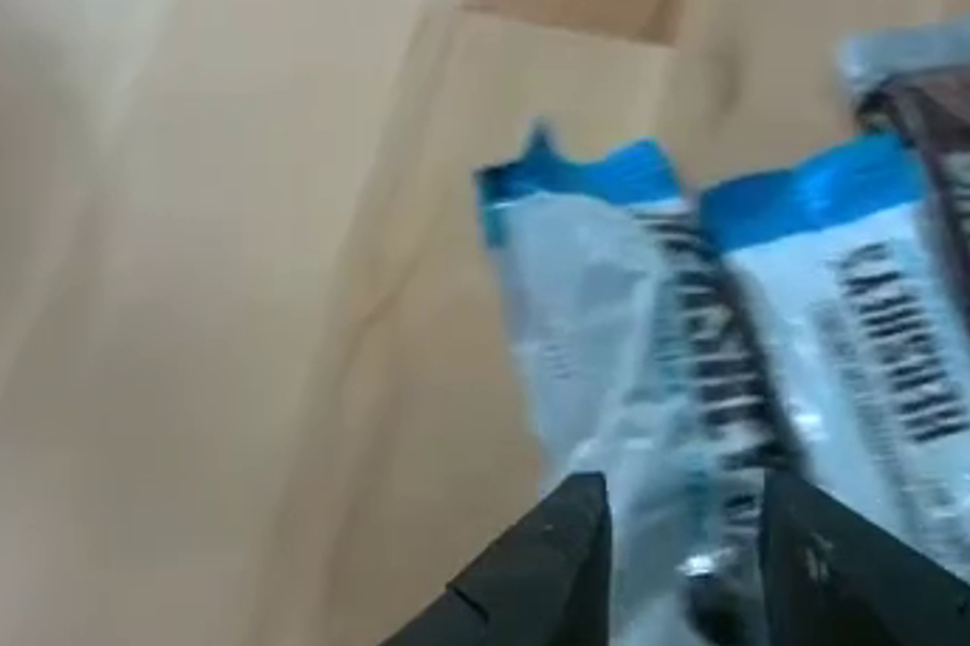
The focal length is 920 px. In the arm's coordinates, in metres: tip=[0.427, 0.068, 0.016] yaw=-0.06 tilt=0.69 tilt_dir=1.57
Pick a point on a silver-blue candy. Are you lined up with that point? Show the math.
Silver-blue candy: pixel (624, 385)
Spot straight below the gripper: (694, 535)
Error right in the picture ≈ -0.009 m
Error up in the picture ≈ 0.020 m
Picture right, in the arm's axes = (cos(yaw), sin(yaw)) = (cos(-0.06), sin(-0.06)) = (0.998, -0.060)
Picture up, in the arm's axes = (-sin(yaw), cos(yaw)) = (0.060, 0.998)
Move = error right · picture right + error up · picture up = -0.009 · (0.998, -0.060) + 0.020 · (0.060, 0.998) = (-0.008, 0.021) m
Goal = tip + move = (0.427, 0.068) + (-0.008, 0.021) = (0.419, 0.089) m
Distance to move = √((-0.008)² + 0.021²) = 0.022 m
Lined up (within 0.02 m)? 0.022 ≥ 0.02, so no
